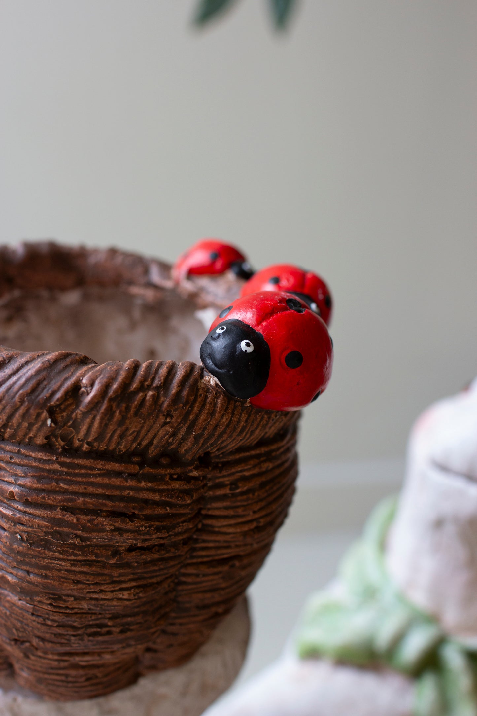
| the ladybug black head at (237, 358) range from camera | 21.7 cm |
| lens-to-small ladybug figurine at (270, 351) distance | 22.0 cm |
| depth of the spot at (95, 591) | 23.0 cm |
